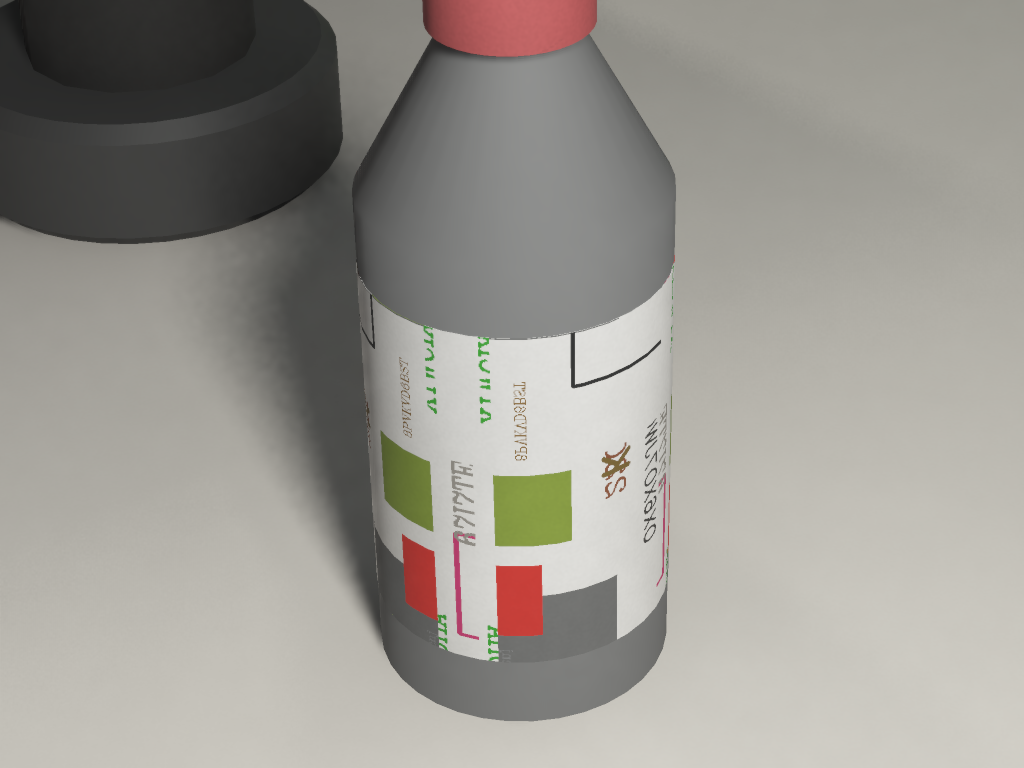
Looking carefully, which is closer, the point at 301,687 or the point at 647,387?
the point at 647,387

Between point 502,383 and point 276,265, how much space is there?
20.1 cm

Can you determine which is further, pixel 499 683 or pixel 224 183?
pixel 224 183

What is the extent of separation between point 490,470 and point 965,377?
0.171 m

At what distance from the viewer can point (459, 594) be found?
43.6 cm

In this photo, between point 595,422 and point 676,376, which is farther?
point 676,376

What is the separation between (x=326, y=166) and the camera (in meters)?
0.629

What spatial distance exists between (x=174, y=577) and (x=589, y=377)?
12.4cm

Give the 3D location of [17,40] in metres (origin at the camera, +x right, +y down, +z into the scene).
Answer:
(-0.134, -0.093, 0.630)

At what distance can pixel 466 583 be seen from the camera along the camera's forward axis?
1.423 feet

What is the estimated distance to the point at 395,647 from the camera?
0.459 metres

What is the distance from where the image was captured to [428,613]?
44.3 centimetres

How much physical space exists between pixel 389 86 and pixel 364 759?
0.940 ft

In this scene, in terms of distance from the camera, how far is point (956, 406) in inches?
21.15

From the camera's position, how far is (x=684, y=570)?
1.603ft

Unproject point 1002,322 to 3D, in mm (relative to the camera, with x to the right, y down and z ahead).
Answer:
(120, -15, 567)

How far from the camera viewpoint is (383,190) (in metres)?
0.404

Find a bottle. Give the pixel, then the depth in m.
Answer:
[517,365], 0.404 m
